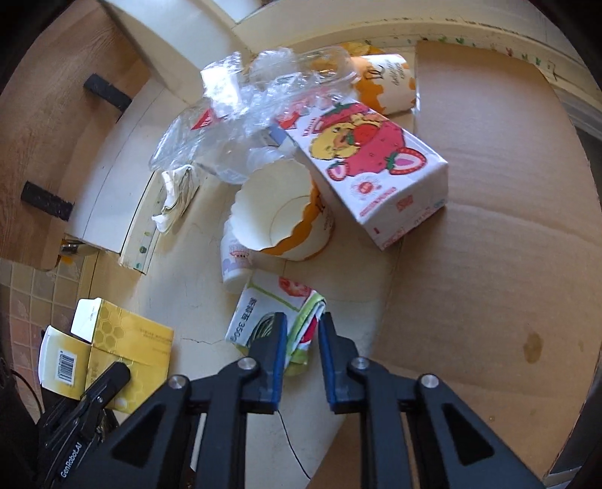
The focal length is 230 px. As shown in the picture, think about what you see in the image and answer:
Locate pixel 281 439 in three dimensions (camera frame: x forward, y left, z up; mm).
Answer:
(122, 14, -125)

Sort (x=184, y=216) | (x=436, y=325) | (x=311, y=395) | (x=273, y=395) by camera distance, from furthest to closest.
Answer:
(x=184, y=216) > (x=311, y=395) > (x=436, y=325) > (x=273, y=395)

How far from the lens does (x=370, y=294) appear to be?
12.7cm

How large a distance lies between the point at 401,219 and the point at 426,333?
0.06m

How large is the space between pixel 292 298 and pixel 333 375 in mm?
60

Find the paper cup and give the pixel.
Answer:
(282, 214)

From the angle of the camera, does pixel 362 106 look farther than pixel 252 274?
No

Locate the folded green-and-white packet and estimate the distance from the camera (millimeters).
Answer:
[266,299], 136 millimeters

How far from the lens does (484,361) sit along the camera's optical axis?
79 mm

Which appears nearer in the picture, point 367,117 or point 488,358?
point 488,358

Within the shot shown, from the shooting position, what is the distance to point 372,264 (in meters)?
0.13

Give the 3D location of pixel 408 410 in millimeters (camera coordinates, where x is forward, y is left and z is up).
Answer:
(63, -38, -54)

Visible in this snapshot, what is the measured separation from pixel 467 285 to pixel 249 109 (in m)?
0.17

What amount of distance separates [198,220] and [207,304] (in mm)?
99

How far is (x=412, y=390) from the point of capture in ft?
0.22

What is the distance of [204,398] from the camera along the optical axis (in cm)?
6.1

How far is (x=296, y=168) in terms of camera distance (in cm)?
12.5

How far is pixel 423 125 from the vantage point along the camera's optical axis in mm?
129

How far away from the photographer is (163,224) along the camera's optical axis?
231mm
